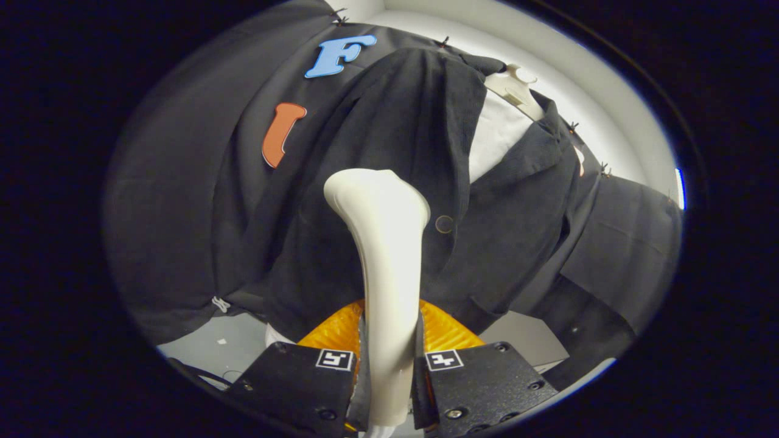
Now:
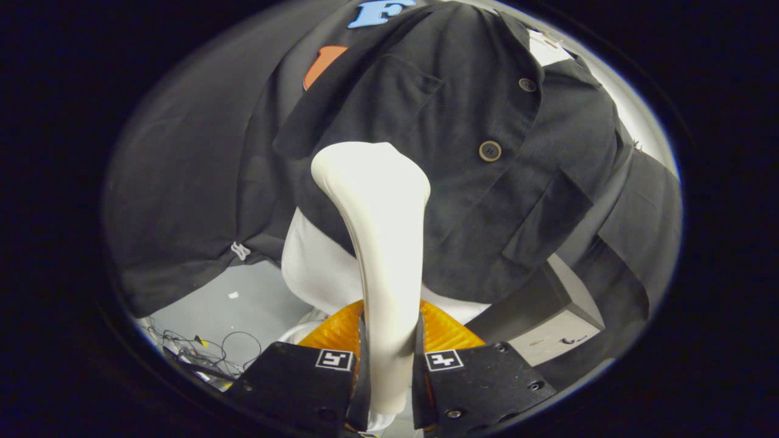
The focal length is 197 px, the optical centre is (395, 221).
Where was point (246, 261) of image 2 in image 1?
[227, 313]
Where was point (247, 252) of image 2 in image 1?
[227, 305]
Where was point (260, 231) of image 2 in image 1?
[237, 289]
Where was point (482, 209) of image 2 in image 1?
hidden
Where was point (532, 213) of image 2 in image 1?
hidden
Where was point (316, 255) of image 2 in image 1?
hidden
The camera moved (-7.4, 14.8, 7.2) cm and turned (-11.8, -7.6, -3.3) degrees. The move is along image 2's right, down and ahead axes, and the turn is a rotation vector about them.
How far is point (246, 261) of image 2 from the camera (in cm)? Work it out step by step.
In image 1: (227, 313)
Lens distortion: too large to triangulate
Depth by eye ≈ 89.3 cm
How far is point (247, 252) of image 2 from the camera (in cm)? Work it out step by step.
In image 1: (227, 305)
Lens distortion: too large to triangulate
Depth by eye ≈ 90.2 cm
